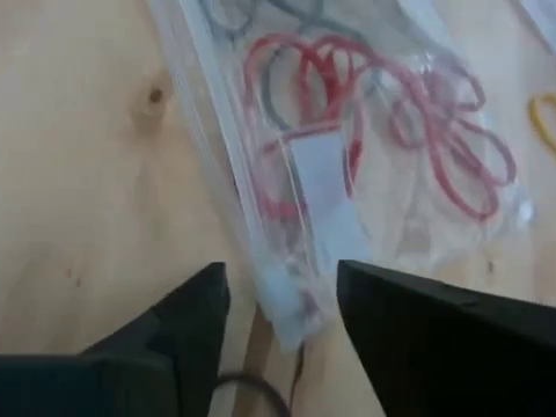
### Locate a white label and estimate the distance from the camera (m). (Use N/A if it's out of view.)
(319, 190), 0.131m

